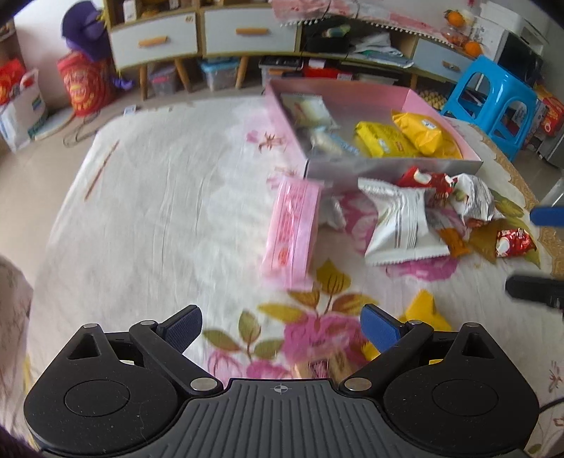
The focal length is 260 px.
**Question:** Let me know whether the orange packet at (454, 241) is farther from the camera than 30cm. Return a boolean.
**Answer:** false

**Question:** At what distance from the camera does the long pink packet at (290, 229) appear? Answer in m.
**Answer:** 0.195m

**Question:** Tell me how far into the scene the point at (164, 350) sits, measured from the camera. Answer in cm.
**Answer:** 7.5cm

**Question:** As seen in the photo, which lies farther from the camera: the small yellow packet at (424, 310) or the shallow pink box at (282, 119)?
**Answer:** the shallow pink box

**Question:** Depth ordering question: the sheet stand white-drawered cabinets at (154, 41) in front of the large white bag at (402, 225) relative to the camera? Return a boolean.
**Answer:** false

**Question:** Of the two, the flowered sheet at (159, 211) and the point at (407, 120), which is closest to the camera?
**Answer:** the flowered sheet at (159, 211)

